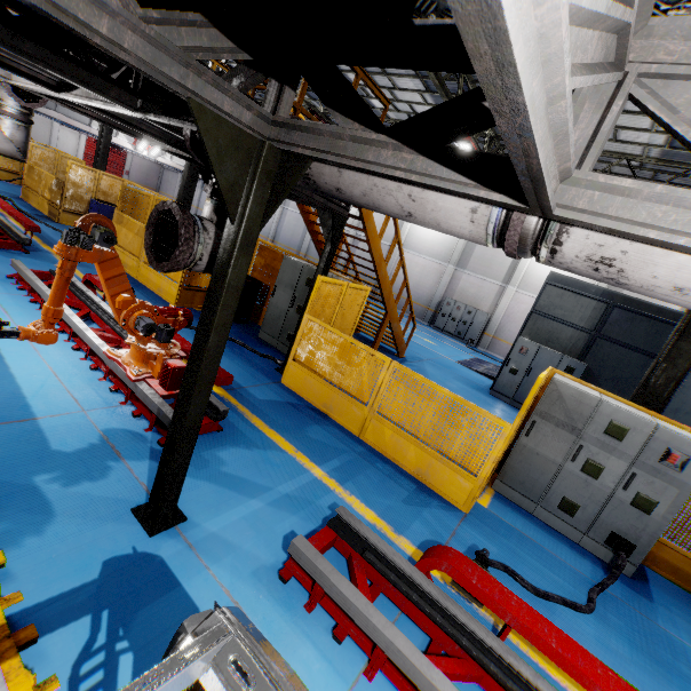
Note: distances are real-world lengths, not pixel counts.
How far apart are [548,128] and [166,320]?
16.2 feet

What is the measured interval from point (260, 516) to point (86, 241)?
3.44 meters

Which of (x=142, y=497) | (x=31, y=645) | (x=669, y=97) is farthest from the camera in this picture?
(x=142, y=497)

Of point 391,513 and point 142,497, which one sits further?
point 391,513

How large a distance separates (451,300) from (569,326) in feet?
36.8

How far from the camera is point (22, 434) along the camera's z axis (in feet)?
12.2

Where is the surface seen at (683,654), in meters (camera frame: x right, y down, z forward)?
(3.92, 3.59, 4.37)

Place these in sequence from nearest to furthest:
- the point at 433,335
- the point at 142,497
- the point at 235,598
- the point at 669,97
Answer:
the point at 669,97, the point at 235,598, the point at 142,497, the point at 433,335

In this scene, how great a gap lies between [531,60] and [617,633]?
5.88 meters

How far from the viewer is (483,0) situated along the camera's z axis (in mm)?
618

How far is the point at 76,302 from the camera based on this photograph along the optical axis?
682 centimetres

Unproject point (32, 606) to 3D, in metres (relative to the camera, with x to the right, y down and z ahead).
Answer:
(-2.11, 1.76, 2.44)

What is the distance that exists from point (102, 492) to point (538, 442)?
6.00 meters

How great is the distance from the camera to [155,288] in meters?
9.72

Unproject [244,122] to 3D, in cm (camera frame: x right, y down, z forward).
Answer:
(-70, -153, 248)

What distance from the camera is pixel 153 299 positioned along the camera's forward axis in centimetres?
916

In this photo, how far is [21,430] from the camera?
3767mm

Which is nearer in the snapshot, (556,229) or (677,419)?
(556,229)

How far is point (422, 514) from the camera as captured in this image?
501 centimetres

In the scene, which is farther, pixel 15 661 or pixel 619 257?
pixel 15 661

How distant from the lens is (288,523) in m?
3.97

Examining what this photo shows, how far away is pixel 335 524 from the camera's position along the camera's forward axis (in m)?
3.83

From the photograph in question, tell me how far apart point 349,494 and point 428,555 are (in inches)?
56.4
